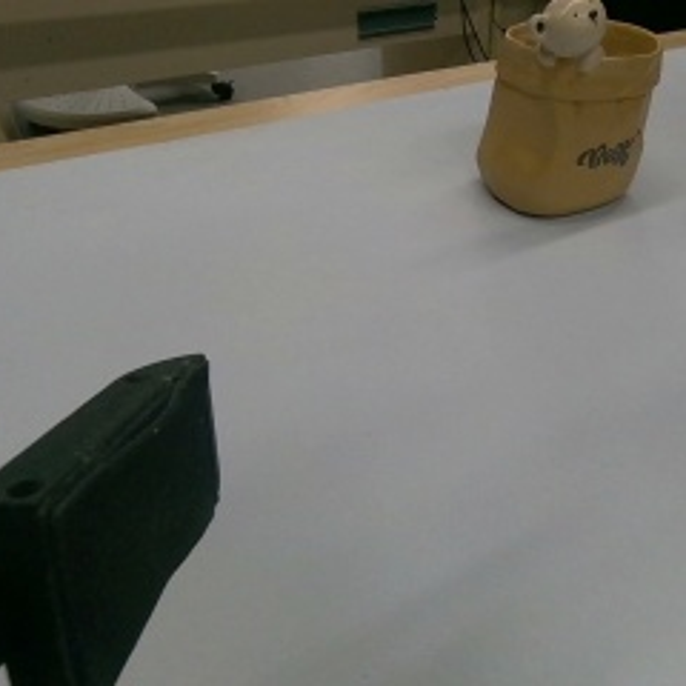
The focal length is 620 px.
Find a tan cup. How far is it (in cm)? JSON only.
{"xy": [561, 147], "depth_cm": 29.0}
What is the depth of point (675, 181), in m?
0.35
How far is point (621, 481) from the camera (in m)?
0.20
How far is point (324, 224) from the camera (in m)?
0.31
